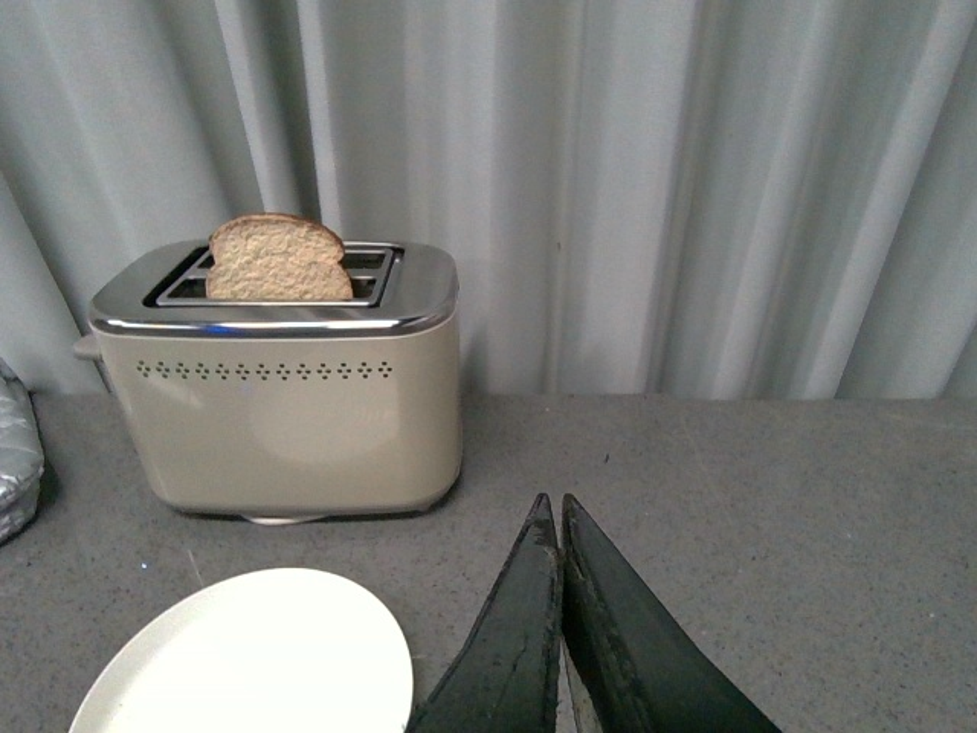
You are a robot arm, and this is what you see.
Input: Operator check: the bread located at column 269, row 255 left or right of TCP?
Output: left
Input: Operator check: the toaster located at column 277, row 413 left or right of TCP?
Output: left
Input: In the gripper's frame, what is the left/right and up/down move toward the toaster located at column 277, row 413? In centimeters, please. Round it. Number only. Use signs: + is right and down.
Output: [-16, 16]
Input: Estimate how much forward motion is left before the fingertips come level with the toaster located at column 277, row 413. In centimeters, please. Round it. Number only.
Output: 27
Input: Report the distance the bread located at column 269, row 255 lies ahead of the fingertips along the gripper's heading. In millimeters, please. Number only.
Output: 333
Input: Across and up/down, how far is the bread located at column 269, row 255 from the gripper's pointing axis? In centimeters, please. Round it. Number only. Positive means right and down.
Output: [-16, 7]
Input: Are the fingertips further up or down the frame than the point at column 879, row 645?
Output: up
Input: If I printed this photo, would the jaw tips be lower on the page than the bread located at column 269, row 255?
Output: yes
